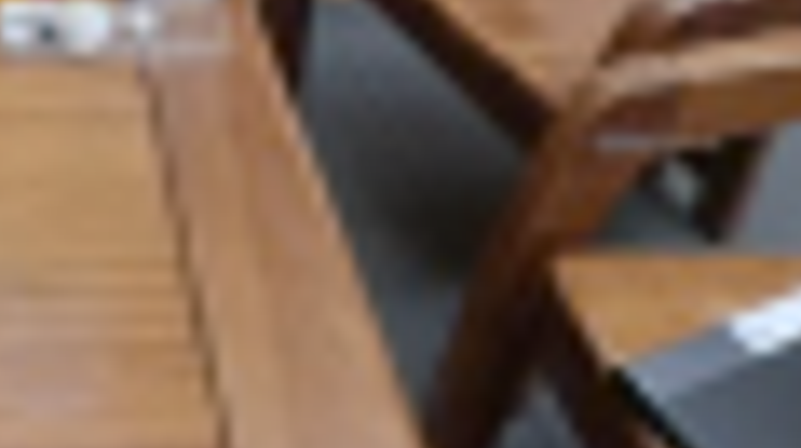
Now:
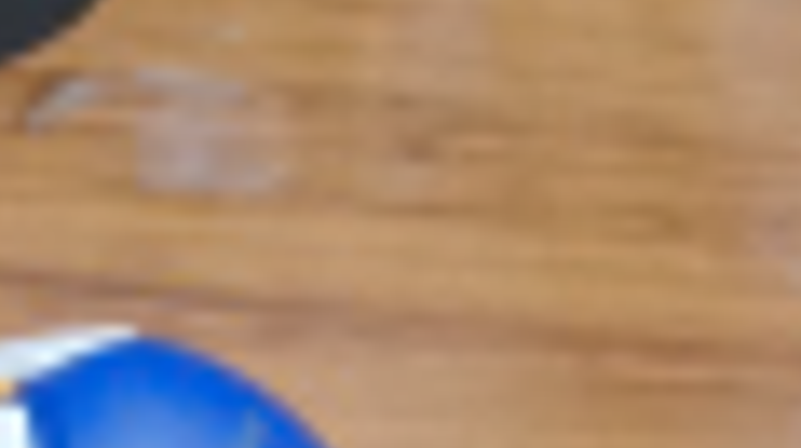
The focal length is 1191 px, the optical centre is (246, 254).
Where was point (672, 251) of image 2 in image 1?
out of view
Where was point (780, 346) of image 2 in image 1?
out of view
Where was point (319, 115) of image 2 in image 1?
out of view
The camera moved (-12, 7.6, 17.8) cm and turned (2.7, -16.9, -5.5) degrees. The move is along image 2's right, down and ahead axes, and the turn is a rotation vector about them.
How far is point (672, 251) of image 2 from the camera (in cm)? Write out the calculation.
In image 1: out of view, so can't triangulate
Estimated depth: about 33.1 cm
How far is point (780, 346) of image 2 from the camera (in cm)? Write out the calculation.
In image 1: out of view, so can't triangulate
Estimated depth: about 29.8 cm
